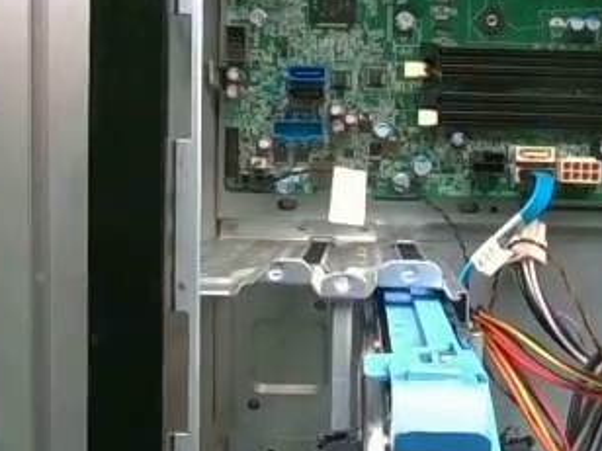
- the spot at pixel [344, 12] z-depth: 34.1 centimetres
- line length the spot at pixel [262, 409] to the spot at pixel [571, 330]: 14.9 centimetres
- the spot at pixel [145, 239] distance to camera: 19.7 centimetres
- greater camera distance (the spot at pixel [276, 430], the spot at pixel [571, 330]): The spot at pixel [276, 430]
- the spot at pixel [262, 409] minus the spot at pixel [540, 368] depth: 8.2 centimetres
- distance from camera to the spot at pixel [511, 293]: 35.7 centimetres
